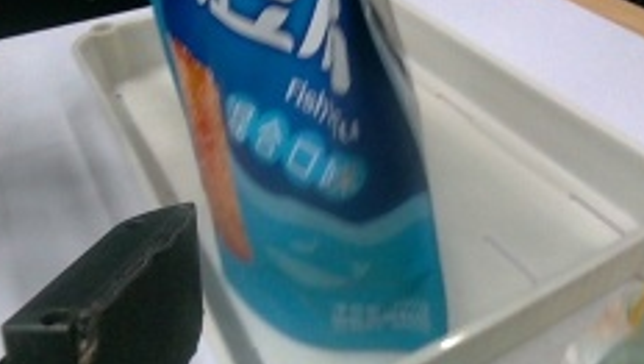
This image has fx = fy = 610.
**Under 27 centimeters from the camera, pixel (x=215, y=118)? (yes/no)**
yes

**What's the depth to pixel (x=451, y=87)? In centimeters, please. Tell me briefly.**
In this image, the depth of pixel (x=451, y=87) is roughly 38.1 centimeters.

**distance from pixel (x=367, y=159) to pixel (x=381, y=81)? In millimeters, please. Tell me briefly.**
Straight-line distance, pixel (x=367, y=159) to pixel (x=381, y=81): 22 millimeters.

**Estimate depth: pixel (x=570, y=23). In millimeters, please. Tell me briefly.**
The z-distance from the camera to pixel (x=570, y=23) is 452 millimeters.

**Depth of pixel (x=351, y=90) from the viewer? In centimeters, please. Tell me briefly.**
Relative to the camera, pixel (x=351, y=90) sits at a depth of 16.0 centimeters.

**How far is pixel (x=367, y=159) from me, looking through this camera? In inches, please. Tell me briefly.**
From the lens, pixel (x=367, y=159) is about 6.6 inches away.

